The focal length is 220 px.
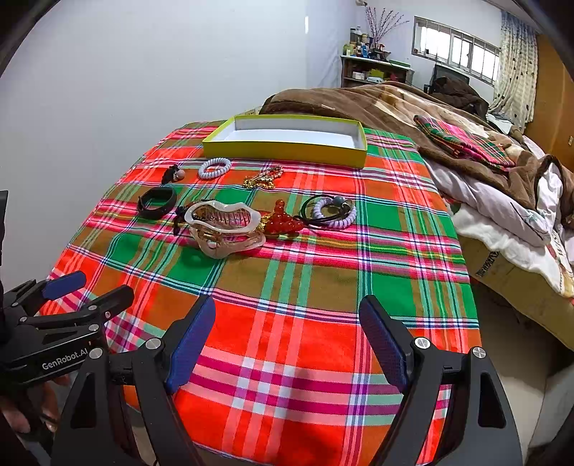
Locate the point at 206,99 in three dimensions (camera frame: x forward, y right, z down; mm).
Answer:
(938, -417, -745)

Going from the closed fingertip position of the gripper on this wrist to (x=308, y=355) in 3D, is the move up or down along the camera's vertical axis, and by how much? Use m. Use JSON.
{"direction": "down", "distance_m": 0.050}

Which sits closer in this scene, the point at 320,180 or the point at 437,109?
the point at 320,180

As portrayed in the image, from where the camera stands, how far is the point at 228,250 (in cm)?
20.9

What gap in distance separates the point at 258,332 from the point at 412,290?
145mm

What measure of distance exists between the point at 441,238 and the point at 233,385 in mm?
267

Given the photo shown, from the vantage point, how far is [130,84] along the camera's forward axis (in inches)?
22.49

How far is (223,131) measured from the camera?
40.5 cm

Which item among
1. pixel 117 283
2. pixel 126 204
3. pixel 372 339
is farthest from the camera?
pixel 126 204

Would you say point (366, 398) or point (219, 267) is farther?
point (219, 267)

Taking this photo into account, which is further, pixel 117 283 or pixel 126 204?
pixel 126 204

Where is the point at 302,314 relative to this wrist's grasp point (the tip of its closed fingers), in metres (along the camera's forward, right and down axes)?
(0.045, 0.013, 0.024)

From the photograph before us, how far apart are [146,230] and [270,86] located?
143.8 cm

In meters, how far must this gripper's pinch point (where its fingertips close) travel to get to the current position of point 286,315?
0.05

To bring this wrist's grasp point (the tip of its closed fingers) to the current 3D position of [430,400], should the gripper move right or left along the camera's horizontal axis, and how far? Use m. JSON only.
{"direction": "right", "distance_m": 0.043}

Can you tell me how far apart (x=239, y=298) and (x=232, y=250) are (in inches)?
1.91

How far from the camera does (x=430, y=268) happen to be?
196 mm

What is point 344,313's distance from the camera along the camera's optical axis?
0.569 feet

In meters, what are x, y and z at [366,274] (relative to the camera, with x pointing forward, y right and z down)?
(0.197, 0.077, 0.032)

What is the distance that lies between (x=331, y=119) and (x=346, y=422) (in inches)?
18.91

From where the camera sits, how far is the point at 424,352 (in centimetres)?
6.3

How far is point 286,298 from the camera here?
7.28 inches

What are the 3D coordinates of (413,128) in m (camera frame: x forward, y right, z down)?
(0.589, 0.438, -0.384)

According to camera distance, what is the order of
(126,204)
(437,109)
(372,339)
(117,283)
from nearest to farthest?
1. (372,339)
2. (117,283)
3. (126,204)
4. (437,109)

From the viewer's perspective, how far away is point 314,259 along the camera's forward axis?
211 millimetres

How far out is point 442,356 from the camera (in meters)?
0.06

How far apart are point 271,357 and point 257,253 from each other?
0.334 feet
